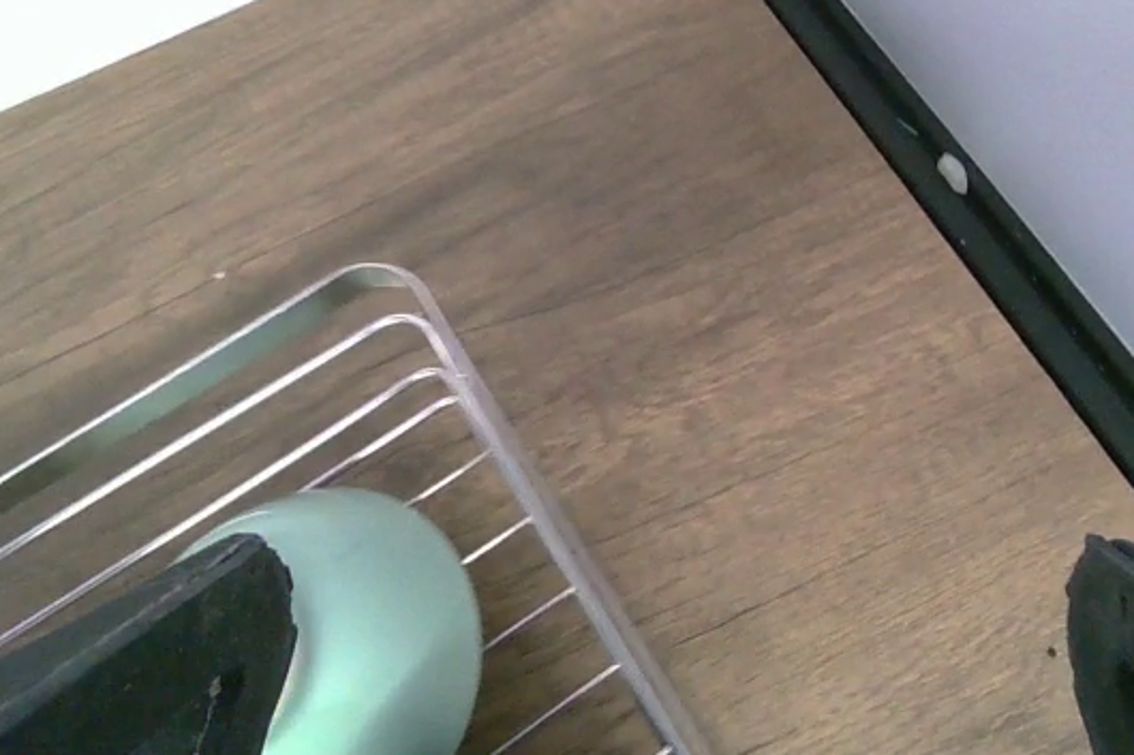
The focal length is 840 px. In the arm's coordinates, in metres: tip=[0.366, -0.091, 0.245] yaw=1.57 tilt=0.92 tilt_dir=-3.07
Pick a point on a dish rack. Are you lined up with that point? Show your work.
Dish rack: at (300, 321)
Spot straight below the gripper: (739, 679)
Gap right in the image ≈ -0.127 m
Gap up in the image ≈ 0.095 m
Image right, in the arm's axes = (cos(yaw), sin(yaw)) = (cos(1.57), sin(1.57)) = (0.001, 1.000)
Image up, in the arm's axes = (-sin(yaw), cos(yaw)) = (-1.000, 0.001)
Move = gap right × image right + gap up × image up = -0.127 × (0.001, 1.000) + 0.095 × (-1.000, 0.001) = (-0.095, -0.127) m
Target = tip + move = (0.366, -0.091) + (-0.095, -0.127) = (0.271, -0.218) m
Length of the move = √((-0.095)² + (-0.127)²) = 0.159 m
Lined up (within 0.02 m)? 0.159 ≥ 0.02, so no
